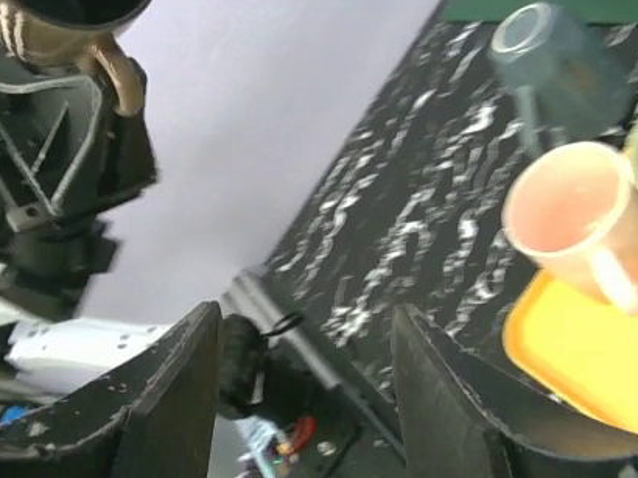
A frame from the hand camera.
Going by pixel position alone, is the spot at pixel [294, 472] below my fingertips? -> Yes
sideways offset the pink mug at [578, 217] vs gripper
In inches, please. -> Right: 7.9 inches
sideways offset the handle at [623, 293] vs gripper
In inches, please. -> Right: 7.2 inches
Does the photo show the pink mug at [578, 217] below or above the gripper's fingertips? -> Above
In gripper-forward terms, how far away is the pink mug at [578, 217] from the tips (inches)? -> 8.7 inches
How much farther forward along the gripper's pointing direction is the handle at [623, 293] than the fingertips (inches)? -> 4.8 inches
